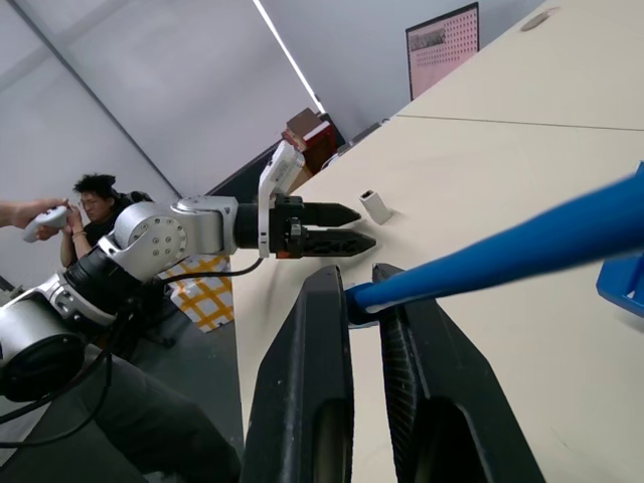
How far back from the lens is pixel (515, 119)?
approx. 17.7 inches
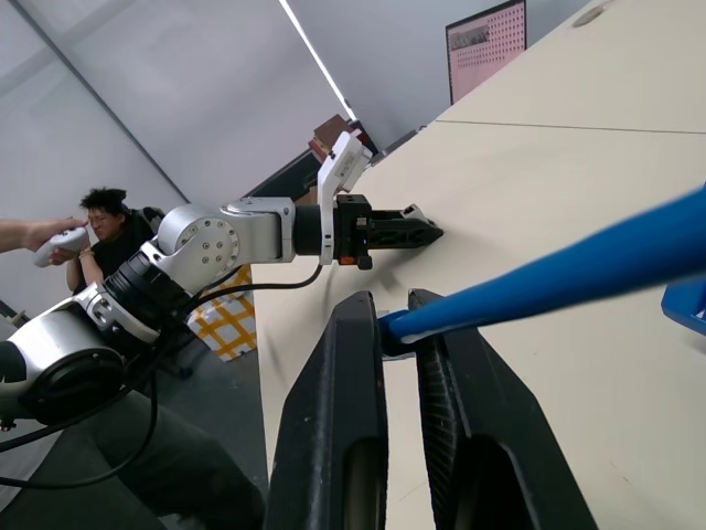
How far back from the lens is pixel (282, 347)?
approx. 16.3 inches
